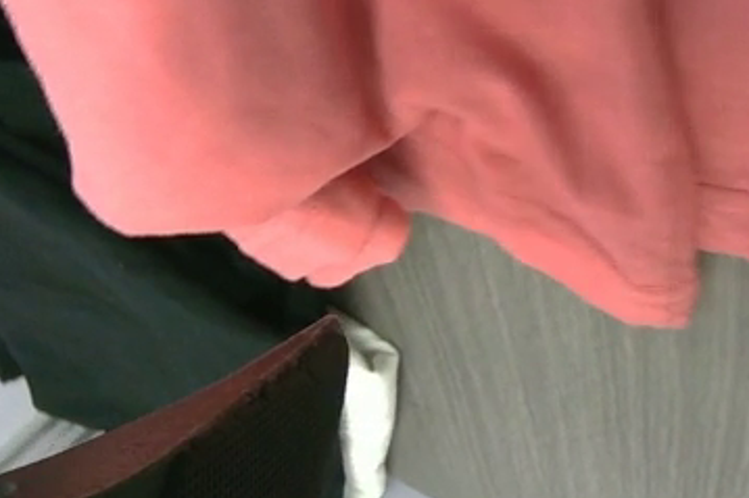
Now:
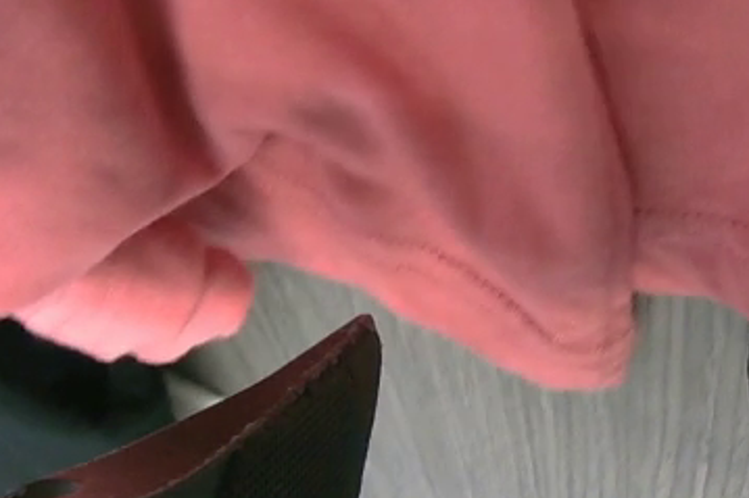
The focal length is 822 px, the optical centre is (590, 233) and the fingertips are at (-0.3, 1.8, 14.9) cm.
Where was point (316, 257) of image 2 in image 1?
[456, 210]
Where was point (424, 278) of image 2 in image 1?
[539, 230]
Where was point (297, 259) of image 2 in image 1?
[441, 211]
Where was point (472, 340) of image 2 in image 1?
[572, 282]
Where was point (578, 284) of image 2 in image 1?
[651, 240]
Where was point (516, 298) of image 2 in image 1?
[607, 248]
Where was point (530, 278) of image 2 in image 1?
[617, 233]
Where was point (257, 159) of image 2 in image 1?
[422, 129]
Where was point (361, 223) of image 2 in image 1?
[495, 184]
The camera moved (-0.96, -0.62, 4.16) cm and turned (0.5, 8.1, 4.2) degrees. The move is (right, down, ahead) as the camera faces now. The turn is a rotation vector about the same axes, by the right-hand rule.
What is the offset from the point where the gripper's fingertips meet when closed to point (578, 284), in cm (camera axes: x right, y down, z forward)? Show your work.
Same point in image 1: (651, 240)
Lens distortion: small
Without the rotation = (651, 240) rotated by (-0.5, -8.1, -4.2) degrees = (535, 247)
Disparity in x = 535 - 578 = -43 px
Pixels from centre = 535 - 590 = -55 px
Depth = (focal length * move right - pixels from centre * move ahead) / disparity = (822 * (-0.96) - (-55) * 4.16) / (-43) = (-789.12 - (-228.8)) / (-43) = -560.32 / (-43) = 13.0 cm
Right of the camera = (x - centre x) * depth / focal length = (578 - 590) * 13.0 / 822 = -0.2 cm
Down from the camera = (y - centre y) * depth / focal length = (284 - 233) * 13.0 / 822 = 0.8 cm
From the fingertips = (right, down, depth) - fingertips = (-0.2, 0.8, 13.0) - (-0.3, 1.8, 14.9) = (0.1, -1.0, -1.9) cm
Would the fingertips close on that exact spot? no
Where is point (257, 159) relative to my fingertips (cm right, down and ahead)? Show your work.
Same point in image 1: (422, 129)
Lens distortion: small, but the point shifts too little to triangulate reliably
Depth by eye ~ 14.0 cm
Right of the camera = (x - centre x) * depth / focal length = (257 - 590) * 14.0 / 822 = -5.7 cm
Down from the camera = (y - centre y) * depth / focal length = (159 - 233) * 14.0 / 822 = -1.3 cm
From the fingertips = (right, down, depth) - fingertips = (-5.7, -1.3, 14.0) - (-0.3, 1.8, 14.9) = (-5.4, -3.1, -0.9) cm
Would the fingertips close on that exact spot? no
